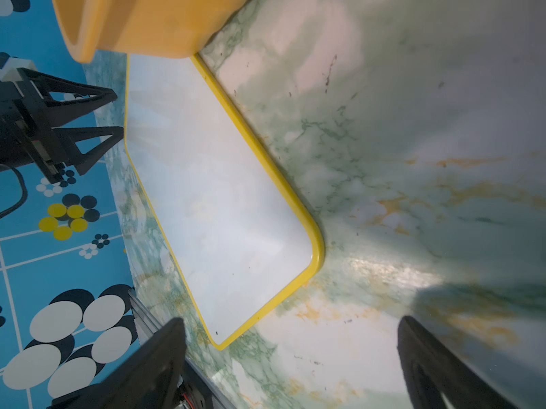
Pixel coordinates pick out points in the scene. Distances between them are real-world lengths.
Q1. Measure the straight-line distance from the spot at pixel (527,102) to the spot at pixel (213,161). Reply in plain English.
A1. Close to 170mm.

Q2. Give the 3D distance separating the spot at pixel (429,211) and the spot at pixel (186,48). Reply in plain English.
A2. Straight line: 163mm.

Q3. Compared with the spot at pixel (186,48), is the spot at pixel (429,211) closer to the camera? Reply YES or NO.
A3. YES

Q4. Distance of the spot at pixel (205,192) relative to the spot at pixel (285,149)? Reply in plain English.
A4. I'd say 97mm.

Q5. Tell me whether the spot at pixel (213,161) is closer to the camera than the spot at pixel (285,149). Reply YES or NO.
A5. NO

